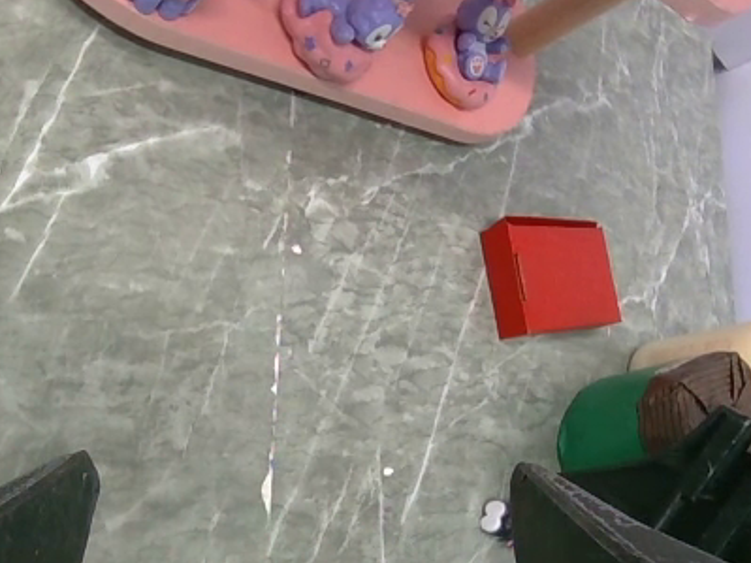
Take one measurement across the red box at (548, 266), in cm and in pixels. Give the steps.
Physical size ≈ 8.3 cm
Edge pixels: (539, 220), (561, 331)
Size in the image = √((561 − 539)² + (331 − 220)²) = 113 px
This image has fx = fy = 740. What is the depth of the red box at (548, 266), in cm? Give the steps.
Distance from the camera = focal length × physical size ÷ size in the image = 740 × 8.3 ÷ 113 = 54.4 cm
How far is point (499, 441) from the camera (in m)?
0.516
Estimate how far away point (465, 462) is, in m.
0.490
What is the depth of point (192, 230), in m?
0.386
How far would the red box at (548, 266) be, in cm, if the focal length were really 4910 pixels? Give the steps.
Distance from the camera = focal length × physical size ÷ size in the image = 4910 × 8.3 ÷ 113 = 360.6 cm
